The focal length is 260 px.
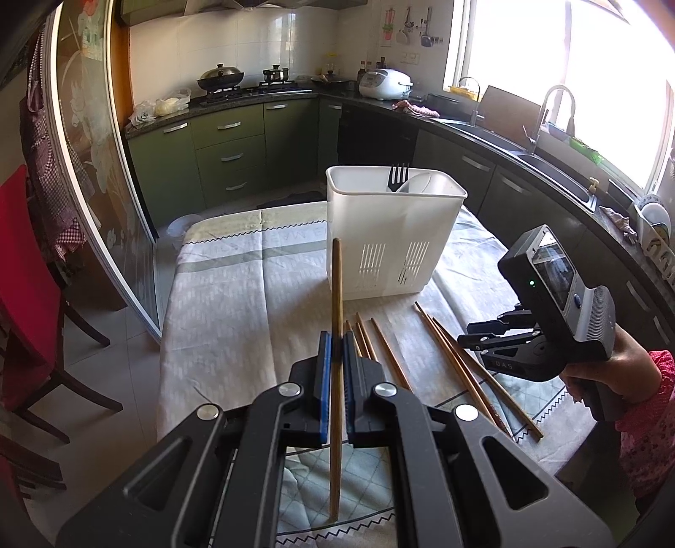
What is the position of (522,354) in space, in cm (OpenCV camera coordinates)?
(15.3, 6.4, 16.4)

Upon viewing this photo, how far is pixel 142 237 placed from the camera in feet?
3.858

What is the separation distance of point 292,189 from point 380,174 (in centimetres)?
175.8

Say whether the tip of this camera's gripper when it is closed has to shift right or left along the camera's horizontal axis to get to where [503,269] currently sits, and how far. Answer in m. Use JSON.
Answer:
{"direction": "right", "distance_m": 0.126}

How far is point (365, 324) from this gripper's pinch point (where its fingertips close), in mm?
186

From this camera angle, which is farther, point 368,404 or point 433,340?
point 433,340

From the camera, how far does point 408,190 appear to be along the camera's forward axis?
0.287 meters

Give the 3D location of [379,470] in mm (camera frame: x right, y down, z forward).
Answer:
(41, 183, 192)

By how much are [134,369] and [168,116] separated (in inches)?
55.94

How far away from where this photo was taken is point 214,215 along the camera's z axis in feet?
5.462

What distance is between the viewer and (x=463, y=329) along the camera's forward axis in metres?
0.310

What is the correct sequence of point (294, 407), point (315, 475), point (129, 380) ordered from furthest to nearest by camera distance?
1. point (129, 380)
2. point (315, 475)
3. point (294, 407)

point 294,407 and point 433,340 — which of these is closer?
point 294,407

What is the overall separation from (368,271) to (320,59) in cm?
231.5

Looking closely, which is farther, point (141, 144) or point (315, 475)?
point (141, 144)

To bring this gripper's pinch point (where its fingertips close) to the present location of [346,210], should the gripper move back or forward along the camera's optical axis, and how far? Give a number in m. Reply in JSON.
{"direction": "forward", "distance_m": 0.099}

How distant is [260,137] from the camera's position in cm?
146.9

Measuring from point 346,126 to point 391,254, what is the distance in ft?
4.560

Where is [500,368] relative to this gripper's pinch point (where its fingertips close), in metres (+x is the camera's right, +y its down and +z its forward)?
(0.142, 0.045, 0.050)

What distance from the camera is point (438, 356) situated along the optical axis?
0.282 metres

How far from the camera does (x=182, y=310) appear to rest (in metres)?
0.305

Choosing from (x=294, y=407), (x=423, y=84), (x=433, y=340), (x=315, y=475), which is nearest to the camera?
(x=294, y=407)

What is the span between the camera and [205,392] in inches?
9.24

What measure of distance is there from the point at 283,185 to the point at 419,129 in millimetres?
1151

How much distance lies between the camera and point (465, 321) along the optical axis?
0.316m

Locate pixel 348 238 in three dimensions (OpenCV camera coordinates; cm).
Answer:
(1.3, -3.8, 25.6)

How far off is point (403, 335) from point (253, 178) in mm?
1676
